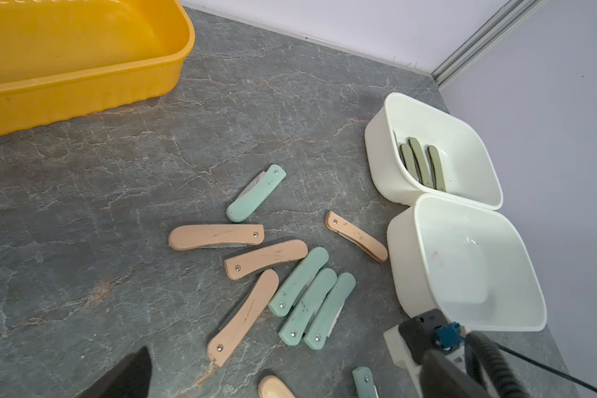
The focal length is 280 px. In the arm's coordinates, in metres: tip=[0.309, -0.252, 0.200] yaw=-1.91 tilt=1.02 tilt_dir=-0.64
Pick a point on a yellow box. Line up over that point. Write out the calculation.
Yellow box: pixel (8, 50)
Spot straight below the gripper: (185, 367)
Error right in the image ≈ -0.208 m
Error up in the image ≈ 0.259 m
Image right, in the arm's axes = (cos(yaw), sin(yaw)) = (cos(-1.91), sin(-1.91)) = (-0.333, -0.943)
Image up, in the arm's axes = (-sin(yaw), cos(yaw)) = (0.943, -0.333)
Move = error right · image right + error up · image up = -0.208 · (-0.333, -0.943) + 0.259 · (0.943, -0.333) = (0.314, 0.110) m
New position = tip + move = (0.309, -0.252) + (0.314, 0.110) = (0.623, -0.142) m
Distance to move = √(0.314² + 0.110²) = 0.333 m
Lined up before moving (within 0.02 m)? 0.333 ≥ 0.02, so no
